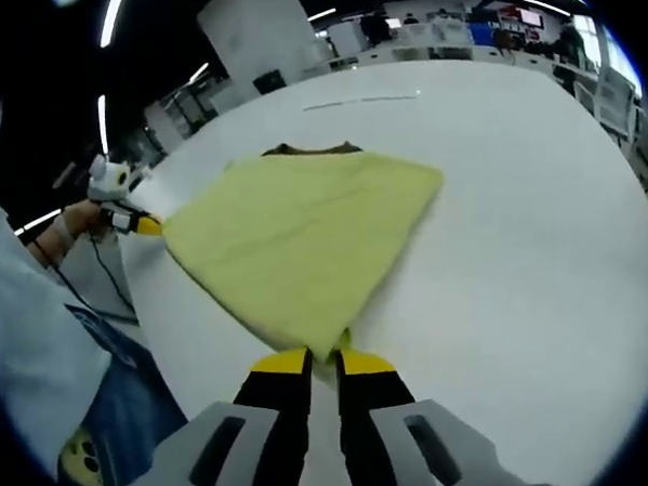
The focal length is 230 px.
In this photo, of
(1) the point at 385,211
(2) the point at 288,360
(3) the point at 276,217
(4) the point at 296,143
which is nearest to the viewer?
(2) the point at 288,360

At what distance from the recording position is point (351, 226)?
18.2 centimetres

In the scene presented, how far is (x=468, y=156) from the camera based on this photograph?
0.201 metres

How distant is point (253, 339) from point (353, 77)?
2.919ft

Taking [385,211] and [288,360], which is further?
[385,211]

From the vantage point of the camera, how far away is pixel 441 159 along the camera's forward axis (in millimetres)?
212

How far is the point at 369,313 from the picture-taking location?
14.0 cm

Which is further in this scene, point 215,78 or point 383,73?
point 215,78

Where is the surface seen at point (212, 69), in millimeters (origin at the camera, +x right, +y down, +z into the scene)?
(-1802, -2833, 2599)

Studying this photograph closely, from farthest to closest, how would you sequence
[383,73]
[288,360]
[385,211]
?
[383,73], [385,211], [288,360]

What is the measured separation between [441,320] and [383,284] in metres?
0.048

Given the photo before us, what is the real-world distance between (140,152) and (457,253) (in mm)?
6738

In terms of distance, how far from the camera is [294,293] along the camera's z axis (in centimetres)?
16.1

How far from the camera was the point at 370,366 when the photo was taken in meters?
0.086

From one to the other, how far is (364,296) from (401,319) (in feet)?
0.095

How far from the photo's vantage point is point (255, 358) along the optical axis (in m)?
0.146

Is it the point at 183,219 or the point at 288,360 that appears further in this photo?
the point at 183,219

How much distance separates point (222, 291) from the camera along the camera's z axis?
0.195m

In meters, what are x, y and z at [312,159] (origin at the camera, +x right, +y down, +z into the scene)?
(-0.015, -0.108, 0.284)

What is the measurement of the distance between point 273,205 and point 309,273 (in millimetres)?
113

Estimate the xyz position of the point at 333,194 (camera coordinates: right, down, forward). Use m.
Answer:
(0.009, -0.047, 0.219)

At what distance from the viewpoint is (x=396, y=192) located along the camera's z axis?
19.1cm

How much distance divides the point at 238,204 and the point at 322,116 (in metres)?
0.292
